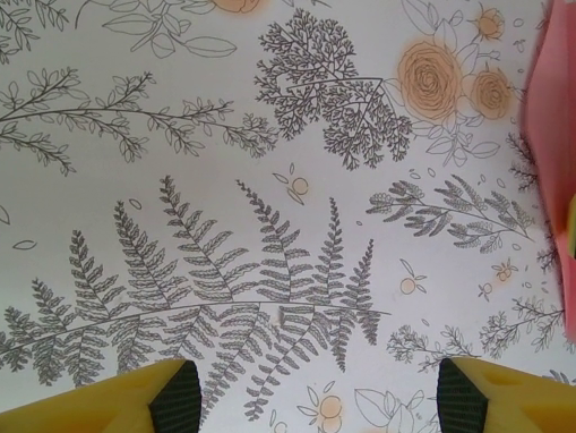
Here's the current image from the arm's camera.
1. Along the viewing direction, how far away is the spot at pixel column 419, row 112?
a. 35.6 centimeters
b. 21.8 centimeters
b
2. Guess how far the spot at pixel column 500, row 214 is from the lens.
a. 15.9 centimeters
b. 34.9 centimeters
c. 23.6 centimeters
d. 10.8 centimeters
c
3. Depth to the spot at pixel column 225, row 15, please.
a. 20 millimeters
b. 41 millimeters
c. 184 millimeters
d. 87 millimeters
c
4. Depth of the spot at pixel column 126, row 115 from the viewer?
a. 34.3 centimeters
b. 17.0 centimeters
b
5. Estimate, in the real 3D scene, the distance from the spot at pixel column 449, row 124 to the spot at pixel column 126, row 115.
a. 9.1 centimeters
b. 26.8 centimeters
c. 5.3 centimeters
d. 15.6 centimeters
d
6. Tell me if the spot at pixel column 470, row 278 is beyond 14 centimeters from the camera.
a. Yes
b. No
a
